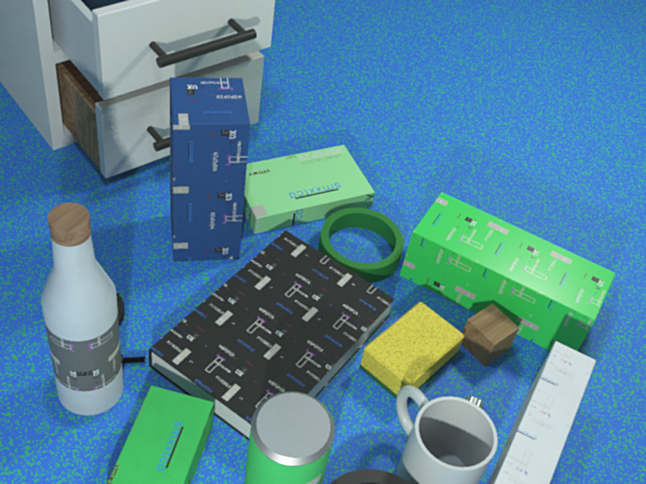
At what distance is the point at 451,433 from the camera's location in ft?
2.58

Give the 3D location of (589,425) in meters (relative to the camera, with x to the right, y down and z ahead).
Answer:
(0.264, 0.182, 0.851)

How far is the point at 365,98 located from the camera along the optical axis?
1167 mm

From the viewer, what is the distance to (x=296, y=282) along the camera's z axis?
89.1 cm

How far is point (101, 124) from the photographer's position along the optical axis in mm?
920

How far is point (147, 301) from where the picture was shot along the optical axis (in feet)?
2.91

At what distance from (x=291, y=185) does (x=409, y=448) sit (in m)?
0.37

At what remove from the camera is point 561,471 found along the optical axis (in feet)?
2.66

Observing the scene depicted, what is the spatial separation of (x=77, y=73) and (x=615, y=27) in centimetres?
84.0

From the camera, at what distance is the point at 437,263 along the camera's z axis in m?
0.91

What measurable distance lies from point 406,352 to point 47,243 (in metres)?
0.40

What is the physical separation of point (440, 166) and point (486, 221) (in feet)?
0.59

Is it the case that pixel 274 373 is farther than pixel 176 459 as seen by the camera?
Yes

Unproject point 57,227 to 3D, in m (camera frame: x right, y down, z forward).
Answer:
(-0.196, -0.011, 0.633)

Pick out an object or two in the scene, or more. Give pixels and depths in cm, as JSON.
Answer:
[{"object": "cube", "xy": [488, 335], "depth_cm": 86.4}, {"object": "box", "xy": [207, 166], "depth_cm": 83.3}, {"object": "sponge", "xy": [411, 350], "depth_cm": 84.3}]

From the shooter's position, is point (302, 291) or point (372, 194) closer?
point (302, 291)

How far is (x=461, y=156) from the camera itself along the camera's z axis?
110.9 centimetres

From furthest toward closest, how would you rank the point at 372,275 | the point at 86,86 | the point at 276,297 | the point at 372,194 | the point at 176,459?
the point at 86,86, the point at 372,194, the point at 372,275, the point at 276,297, the point at 176,459
